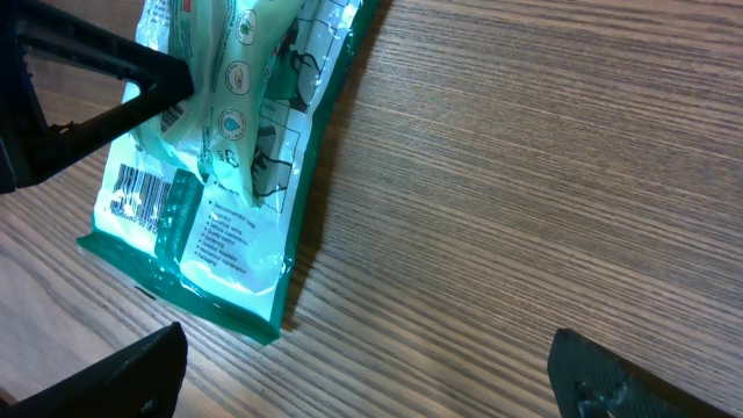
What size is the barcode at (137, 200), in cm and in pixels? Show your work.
Actual size ~ 2.9 cm
Opposite edges: (131, 220), (146, 173)
Apparent size = sqrt((146 - 131)**2 + (220 - 173)**2) = 49 px
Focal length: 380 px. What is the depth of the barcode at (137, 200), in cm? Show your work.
Depth = focal length * actual size / apparent size = 380 * 2.9 / 49 = 22.5 cm
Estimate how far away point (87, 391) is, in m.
0.063
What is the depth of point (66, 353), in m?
0.274
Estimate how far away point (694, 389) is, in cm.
13.6
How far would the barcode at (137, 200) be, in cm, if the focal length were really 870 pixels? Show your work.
Depth = focal length * actual size / apparent size = 870 * 2.9 / 49 = 51.5 cm
